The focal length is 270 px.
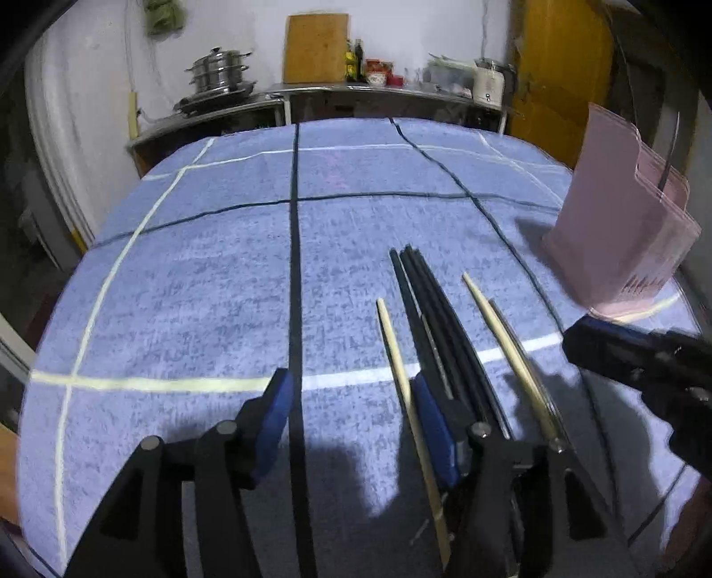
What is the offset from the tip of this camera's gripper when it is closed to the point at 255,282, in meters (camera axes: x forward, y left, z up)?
(0.029, 0.059, 0.049)

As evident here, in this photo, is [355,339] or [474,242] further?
[474,242]

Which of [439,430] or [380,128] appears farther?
[380,128]

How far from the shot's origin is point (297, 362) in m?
0.129

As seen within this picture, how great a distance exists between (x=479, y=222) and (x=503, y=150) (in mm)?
314

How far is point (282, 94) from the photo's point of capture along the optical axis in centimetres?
81.1

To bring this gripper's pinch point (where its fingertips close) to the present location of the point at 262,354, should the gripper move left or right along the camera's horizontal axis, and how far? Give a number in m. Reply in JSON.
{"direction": "left", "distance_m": 0.044}

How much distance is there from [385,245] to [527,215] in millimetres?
167

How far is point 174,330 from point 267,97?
3.609ft

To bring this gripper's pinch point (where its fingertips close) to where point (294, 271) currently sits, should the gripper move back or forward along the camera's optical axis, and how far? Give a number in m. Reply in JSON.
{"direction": "forward", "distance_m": 0.036}

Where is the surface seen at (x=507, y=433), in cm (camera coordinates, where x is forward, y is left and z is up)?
(10.3, -7.3, -6.0)

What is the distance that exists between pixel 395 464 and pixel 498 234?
18.9 cm

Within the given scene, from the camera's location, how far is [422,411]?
96mm

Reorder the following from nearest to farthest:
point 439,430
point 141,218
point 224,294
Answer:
point 439,430, point 224,294, point 141,218

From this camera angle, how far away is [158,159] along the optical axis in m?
0.933

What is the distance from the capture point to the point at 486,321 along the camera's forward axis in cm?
14.5

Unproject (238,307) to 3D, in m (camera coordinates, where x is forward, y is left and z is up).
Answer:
(0.148, 0.065, -0.001)

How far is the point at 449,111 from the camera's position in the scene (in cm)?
114.3

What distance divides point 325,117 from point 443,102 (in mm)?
637

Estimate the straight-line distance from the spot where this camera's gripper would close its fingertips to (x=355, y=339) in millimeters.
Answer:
19

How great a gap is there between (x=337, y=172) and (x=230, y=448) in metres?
0.264

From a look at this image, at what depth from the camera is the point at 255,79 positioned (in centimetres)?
100.2

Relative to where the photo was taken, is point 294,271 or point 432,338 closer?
point 432,338

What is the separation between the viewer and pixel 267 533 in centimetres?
7.7

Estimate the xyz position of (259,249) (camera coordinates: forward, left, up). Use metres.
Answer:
(0.179, 0.064, 0.039)

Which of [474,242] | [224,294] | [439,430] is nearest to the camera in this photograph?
[439,430]

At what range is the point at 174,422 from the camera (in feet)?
0.338
